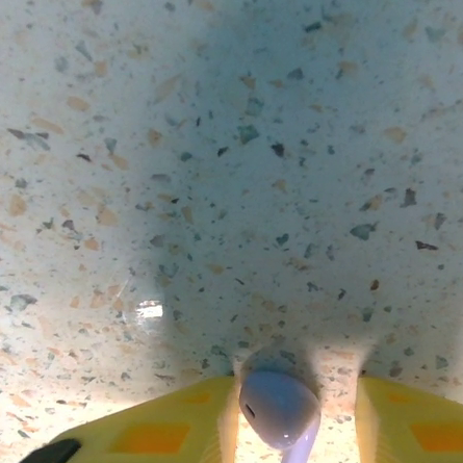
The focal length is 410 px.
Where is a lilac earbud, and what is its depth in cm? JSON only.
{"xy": [280, 410], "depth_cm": 8.4}
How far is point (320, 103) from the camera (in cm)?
6.4
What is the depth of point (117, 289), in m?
0.08
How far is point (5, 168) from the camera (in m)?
0.07
